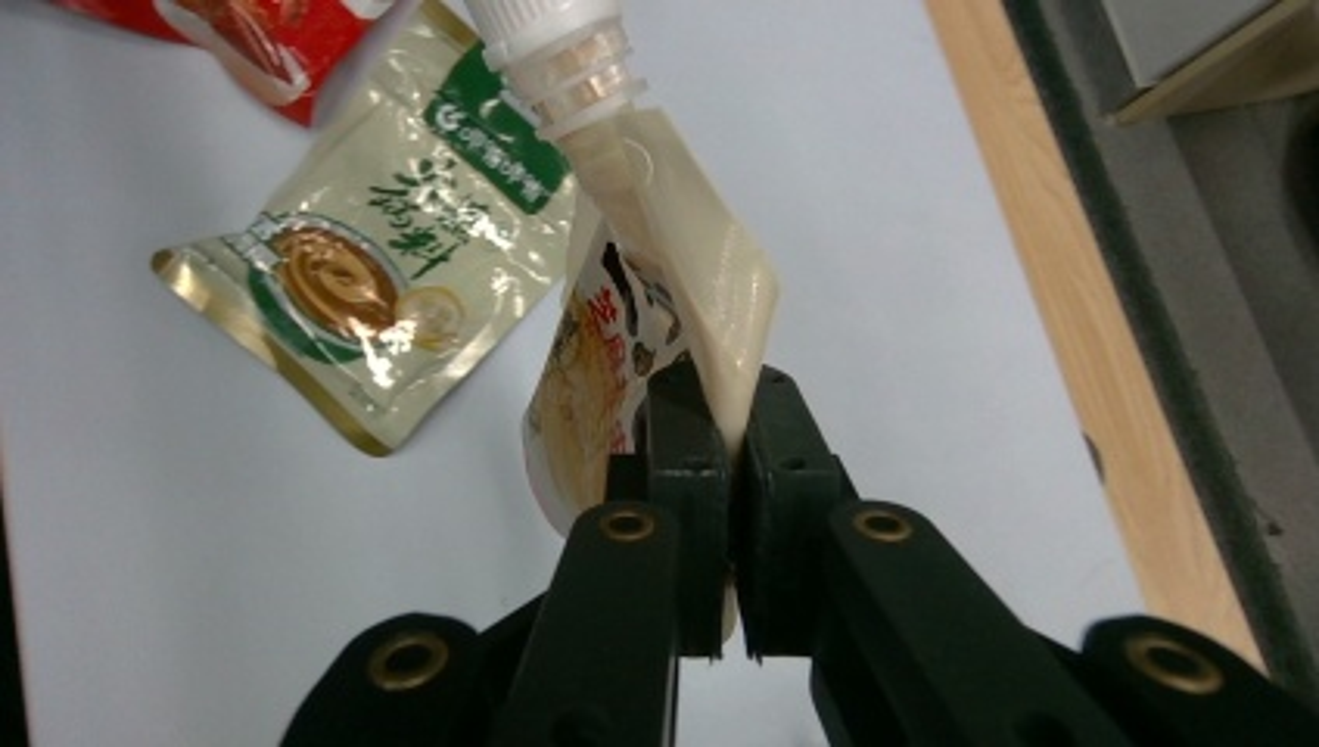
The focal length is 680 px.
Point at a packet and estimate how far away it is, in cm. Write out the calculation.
Position in the image: (396, 256)
Edges: (264, 362), (513, 113)
Size in the image = √((513 − 264)² + (362 − 113)²) = 352 px
True size ≈ 15.6 cm
Distance from the camera = focal length × true size / size in the image = 680 × 15.6 / 352 = 30.1 cm
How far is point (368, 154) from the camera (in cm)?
30.6
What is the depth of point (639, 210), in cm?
9.1
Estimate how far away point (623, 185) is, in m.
0.091
